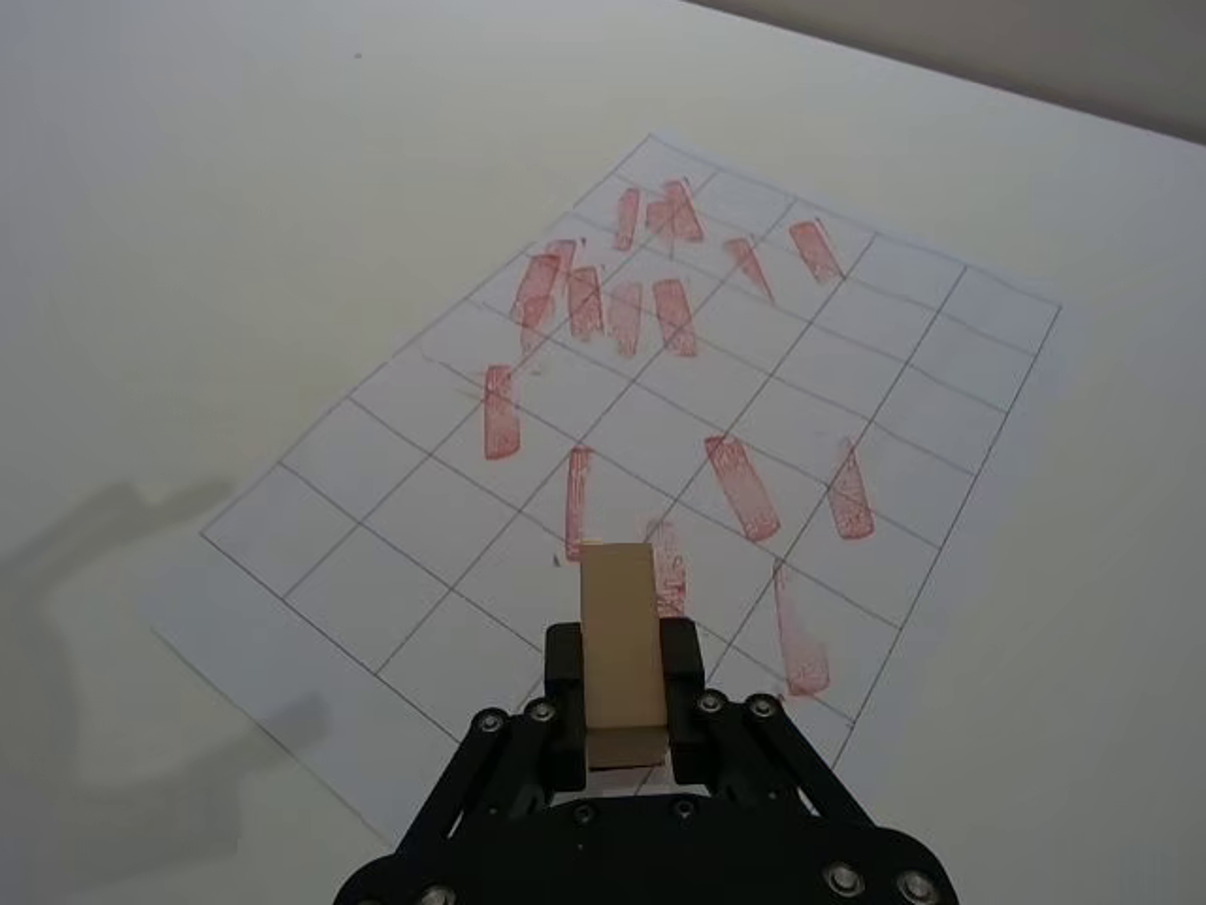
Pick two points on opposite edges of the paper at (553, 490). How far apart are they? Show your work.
Real size ≈ 20.3 cm
Edge pixels: (349, 392), (891, 653)
Size in the image = sqrt((891 - 349)^2 + (653 - 392)^2) = 602 px
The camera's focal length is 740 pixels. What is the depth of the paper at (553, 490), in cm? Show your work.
Depth = focal length * real size / size in the image = 740 * 20.3 / 602 = 25.0 cm
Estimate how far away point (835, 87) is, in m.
0.362
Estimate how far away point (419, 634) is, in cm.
22.3
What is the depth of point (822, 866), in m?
0.107
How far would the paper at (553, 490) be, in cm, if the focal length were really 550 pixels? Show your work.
Depth = focal length * real size / size in the image = 550 * 20.3 / 602 = 18.5 cm
